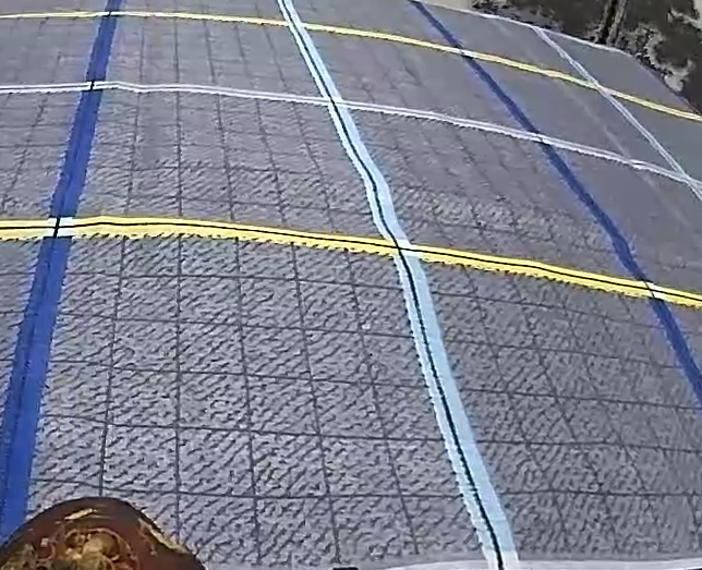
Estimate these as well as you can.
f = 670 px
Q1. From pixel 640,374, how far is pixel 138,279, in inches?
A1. 6.1

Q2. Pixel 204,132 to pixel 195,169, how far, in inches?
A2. 1.1

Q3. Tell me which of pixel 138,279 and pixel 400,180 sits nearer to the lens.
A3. pixel 138,279

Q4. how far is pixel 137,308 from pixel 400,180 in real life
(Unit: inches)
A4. 4.7

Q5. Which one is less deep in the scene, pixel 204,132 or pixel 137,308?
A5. pixel 137,308

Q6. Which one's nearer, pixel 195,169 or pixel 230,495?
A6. pixel 230,495

